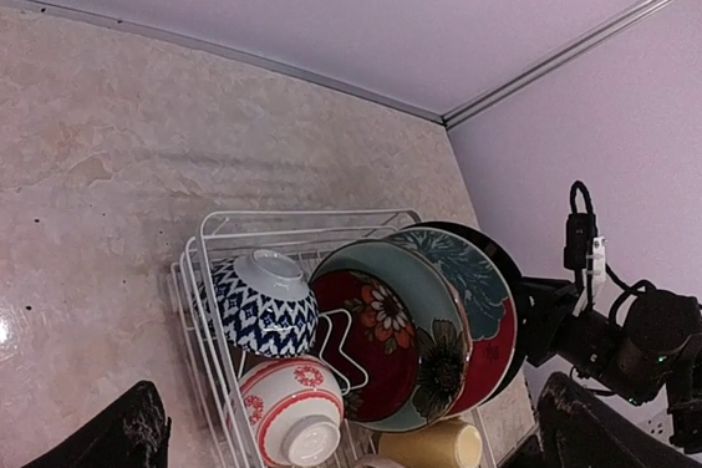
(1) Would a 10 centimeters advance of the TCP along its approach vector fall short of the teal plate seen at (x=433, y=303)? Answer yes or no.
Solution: yes
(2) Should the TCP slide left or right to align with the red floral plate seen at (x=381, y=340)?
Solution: right
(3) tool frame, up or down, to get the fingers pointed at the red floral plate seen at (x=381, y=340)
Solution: down
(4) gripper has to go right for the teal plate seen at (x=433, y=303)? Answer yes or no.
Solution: yes
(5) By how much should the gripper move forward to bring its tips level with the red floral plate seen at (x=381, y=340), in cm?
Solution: about 23.4 centimeters
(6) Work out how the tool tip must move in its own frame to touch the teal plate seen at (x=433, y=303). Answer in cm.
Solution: 7.8 centimeters right, then 16.6 centimeters down, then 22.7 centimeters forward
